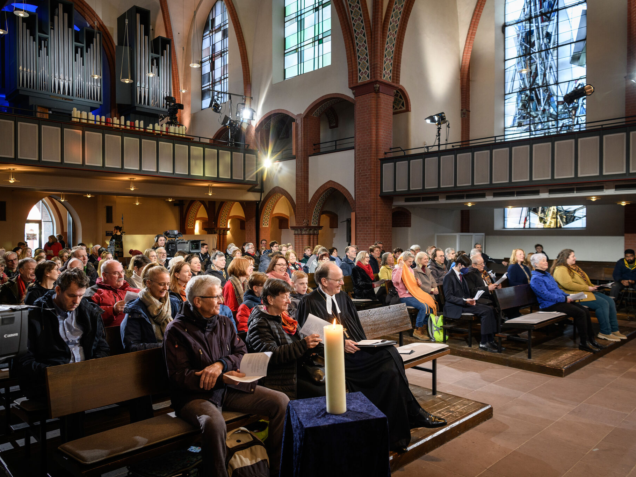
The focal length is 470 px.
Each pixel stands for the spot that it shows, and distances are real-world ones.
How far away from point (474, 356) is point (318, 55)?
40.9 ft

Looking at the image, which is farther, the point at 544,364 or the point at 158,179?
the point at 158,179

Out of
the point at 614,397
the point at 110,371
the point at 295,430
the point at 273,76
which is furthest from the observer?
the point at 273,76

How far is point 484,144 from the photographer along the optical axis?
37.7ft

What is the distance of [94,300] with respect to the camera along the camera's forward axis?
385 cm

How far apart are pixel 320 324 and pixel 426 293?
3.60 metres

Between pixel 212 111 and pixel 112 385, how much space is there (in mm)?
17435

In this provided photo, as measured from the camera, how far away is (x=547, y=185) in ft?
35.6

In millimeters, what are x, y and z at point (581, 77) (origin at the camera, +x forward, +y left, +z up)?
(13226, -7381, 4509)

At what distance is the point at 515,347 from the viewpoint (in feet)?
19.8

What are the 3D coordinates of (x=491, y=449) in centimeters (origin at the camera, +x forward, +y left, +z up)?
(334, -123, -150)

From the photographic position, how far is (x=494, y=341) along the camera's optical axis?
5.94 metres

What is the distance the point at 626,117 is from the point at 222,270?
8342mm

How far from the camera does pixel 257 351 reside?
3.06 meters

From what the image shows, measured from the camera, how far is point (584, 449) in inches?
132

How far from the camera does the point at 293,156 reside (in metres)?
16.0

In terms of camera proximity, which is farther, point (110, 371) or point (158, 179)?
point (158, 179)

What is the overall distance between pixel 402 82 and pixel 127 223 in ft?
39.8

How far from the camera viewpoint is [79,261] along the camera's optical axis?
4.95m

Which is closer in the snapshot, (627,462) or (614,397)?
(627,462)

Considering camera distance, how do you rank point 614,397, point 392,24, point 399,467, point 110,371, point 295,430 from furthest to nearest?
point 392,24
point 614,397
point 399,467
point 110,371
point 295,430

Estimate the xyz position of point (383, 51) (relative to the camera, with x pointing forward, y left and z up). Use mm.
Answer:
(12978, -1805, 5191)

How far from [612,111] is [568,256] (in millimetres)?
8240
